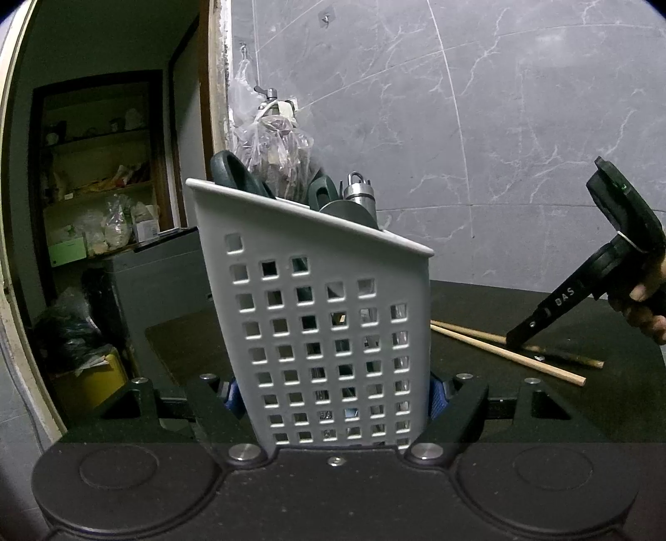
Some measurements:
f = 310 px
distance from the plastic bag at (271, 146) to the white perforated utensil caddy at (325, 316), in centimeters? Around 60.9cm, point to point.
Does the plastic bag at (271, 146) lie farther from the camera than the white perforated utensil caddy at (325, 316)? Yes.
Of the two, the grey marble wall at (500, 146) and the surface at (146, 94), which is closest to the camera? The grey marble wall at (500, 146), by the look of it.
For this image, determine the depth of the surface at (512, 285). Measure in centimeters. It's about 48.0cm away.
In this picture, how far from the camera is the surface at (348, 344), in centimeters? About 10.8cm.
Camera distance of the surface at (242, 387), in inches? 4.2in, roughly.
